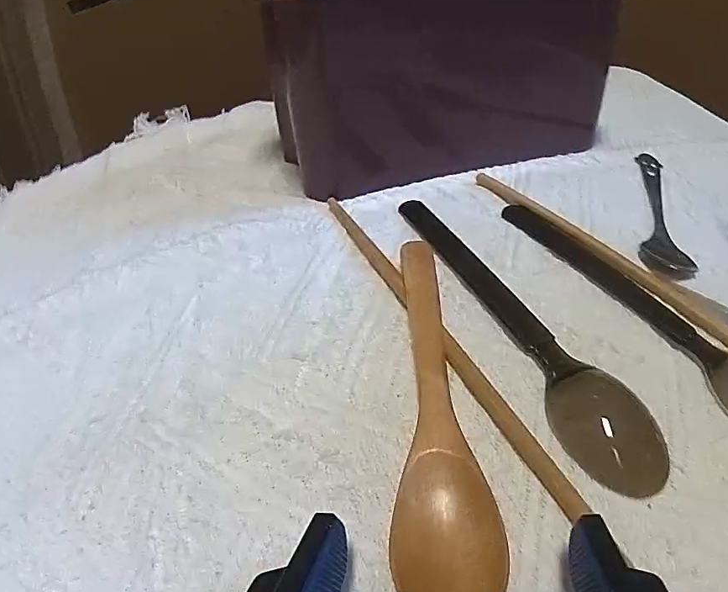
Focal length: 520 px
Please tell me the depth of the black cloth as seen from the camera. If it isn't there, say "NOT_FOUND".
NOT_FOUND
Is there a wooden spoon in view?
Yes.
